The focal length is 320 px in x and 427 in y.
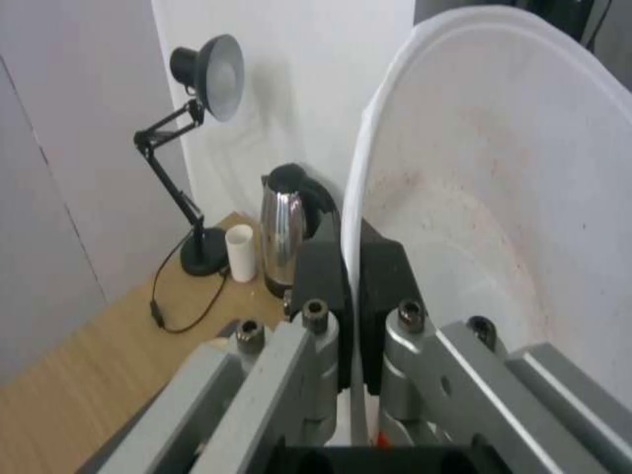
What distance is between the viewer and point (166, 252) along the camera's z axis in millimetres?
1320

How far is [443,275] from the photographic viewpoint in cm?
19.8

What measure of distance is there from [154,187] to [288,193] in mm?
732

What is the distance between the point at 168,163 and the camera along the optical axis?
1185 mm

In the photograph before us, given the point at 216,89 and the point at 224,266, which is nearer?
the point at 216,89

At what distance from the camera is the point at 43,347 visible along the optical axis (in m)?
1.182

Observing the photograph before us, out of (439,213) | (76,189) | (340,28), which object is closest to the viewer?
(439,213)

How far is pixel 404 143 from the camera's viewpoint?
0.586 feet

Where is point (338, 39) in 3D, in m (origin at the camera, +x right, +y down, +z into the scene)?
(0.042, -0.279, 0.610)

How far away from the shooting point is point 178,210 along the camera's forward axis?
128.0 centimetres

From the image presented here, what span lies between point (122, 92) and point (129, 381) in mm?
704

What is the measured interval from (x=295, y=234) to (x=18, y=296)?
40.89 inches

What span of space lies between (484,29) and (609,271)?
0.128 m

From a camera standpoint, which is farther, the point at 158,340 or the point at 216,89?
the point at 158,340

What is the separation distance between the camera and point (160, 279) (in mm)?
863

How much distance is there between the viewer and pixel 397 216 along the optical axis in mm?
189

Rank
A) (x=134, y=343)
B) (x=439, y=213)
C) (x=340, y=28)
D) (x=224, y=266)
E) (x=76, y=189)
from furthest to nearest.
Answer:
(x=76, y=189)
(x=224, y=266)
(x=134, y=343)
(x=340, y=28)
(x=439, y=213)

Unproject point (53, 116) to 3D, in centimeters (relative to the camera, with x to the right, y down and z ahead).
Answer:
(-79.1, -26.4, 95.2)

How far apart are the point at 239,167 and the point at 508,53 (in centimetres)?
91.2

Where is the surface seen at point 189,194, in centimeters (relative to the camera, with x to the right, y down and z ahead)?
(-51.2, -11.8, 128.1)

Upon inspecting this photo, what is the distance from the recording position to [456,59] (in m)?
0.162

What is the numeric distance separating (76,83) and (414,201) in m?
1.131

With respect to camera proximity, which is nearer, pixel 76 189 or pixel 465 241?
pixel 465 241
